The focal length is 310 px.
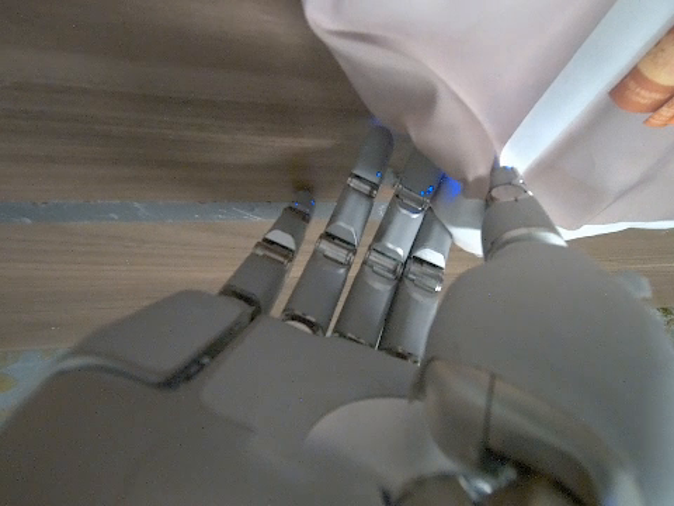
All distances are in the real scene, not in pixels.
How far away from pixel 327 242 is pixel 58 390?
82mm

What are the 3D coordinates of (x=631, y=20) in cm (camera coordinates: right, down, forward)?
(9.8, -7.2, 9.5)

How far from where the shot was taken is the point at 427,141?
0.385 feet

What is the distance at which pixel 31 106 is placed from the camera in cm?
14.0

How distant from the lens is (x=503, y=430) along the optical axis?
44 millimetres

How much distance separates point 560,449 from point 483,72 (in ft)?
0.38

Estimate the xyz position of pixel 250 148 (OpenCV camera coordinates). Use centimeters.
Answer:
(-4.1, -4.7, 16.0)

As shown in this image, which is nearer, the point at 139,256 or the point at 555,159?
the point at 555,159

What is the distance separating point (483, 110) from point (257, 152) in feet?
0.35

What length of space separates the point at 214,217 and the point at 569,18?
0.631 feet

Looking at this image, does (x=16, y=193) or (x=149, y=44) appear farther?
(x=16, y=193)

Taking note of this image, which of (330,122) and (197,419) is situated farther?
(330,122)

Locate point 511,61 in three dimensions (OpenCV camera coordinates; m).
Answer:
(0.065, -0.066, 0.110)

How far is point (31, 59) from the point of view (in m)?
0.13

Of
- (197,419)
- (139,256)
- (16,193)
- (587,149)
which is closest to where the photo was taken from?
(197,419)

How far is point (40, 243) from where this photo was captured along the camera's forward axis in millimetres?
218

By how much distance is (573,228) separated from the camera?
16.6 centimetres

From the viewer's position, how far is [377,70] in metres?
0.11

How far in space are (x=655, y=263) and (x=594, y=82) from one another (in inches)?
13.20

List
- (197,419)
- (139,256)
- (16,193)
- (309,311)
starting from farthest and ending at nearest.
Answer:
(139,256) → (16,193) → (309,311) → (197,419)

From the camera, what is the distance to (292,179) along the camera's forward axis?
0.587 ft

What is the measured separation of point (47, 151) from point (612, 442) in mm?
216

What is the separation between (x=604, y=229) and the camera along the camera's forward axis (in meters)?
0.17
